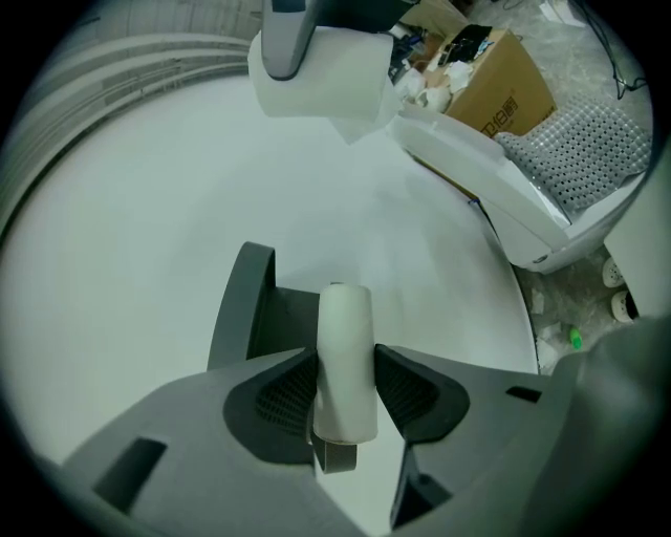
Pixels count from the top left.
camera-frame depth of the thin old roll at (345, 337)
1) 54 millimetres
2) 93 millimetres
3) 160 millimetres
2) 93 millimetres
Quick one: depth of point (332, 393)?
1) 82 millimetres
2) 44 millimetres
1) 82 millimetres
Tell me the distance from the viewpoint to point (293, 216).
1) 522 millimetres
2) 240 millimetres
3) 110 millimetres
2) 240 millimetres
